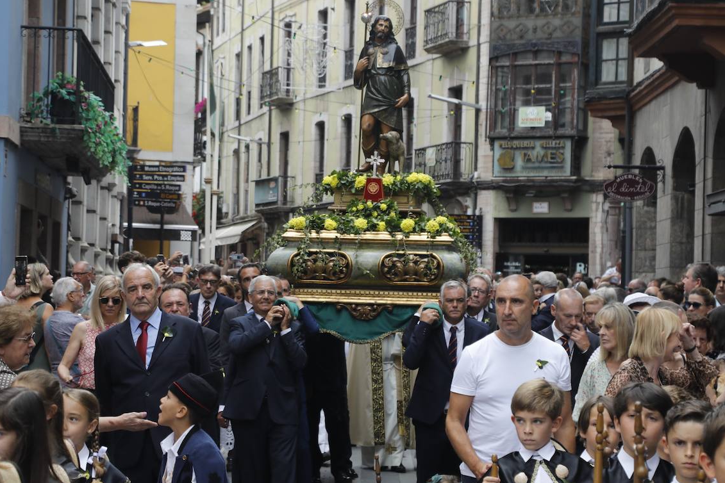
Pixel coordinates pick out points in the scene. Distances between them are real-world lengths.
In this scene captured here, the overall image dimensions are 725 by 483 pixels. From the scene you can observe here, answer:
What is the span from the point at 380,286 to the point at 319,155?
194 feet

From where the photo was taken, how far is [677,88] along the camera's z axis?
37850mm

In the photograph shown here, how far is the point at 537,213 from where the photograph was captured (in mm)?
59343

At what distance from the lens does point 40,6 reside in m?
28.7

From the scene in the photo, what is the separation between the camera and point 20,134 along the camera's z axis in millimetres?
26182

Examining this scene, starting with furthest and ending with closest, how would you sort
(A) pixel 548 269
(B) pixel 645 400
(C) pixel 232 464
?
(A) pixel 548 269
(C) pixel 232 464
(B) pixel 645 400

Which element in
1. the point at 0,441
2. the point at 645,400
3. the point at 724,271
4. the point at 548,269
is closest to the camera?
the point at 0,441

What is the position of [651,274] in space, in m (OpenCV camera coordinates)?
(6.07, 0.69, 43.72)

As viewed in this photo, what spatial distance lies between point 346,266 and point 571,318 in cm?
340

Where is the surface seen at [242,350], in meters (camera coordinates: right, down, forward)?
(-0.86, 0.78, 14.90)

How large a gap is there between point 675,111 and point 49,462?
31064 millimetres

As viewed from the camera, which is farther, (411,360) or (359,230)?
(359,230)

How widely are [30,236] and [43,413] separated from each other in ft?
67.8

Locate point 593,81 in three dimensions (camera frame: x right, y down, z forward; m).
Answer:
(5.05, -3.50, 45.47)

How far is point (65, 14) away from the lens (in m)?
32.9

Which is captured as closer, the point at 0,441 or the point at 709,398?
the point at 0,441

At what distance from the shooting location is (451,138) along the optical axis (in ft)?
208

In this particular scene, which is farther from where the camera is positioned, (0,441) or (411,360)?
(411,360)

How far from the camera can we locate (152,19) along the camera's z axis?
2620 inches

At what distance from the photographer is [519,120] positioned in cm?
5880

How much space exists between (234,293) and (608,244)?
117 ft

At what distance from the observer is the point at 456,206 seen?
205 ft

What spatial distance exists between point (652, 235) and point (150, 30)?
85.0ft
